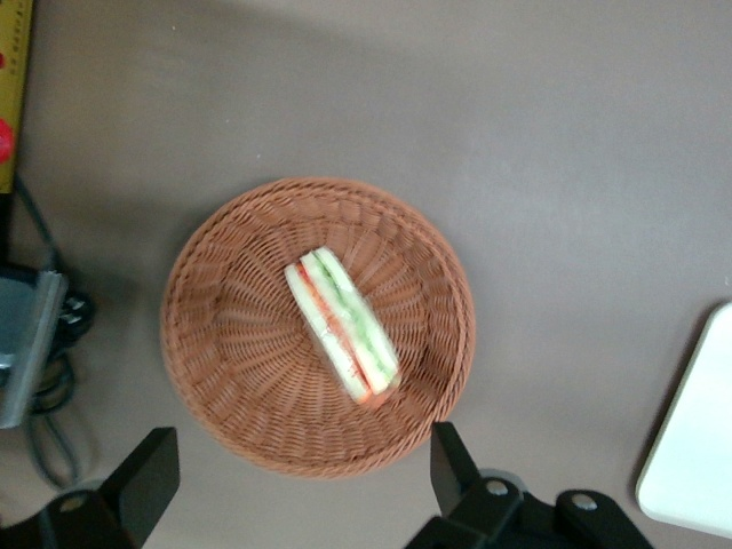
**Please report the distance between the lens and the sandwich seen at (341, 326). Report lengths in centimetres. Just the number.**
37.4

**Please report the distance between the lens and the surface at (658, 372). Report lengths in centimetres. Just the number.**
48.9

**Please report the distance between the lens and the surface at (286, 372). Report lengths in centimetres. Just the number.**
46.3

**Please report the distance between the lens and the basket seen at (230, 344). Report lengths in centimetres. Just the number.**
45.9

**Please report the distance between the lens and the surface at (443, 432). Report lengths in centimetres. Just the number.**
13.9

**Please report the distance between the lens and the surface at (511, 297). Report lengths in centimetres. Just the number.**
47.0

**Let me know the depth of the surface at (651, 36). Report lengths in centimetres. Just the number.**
42.4

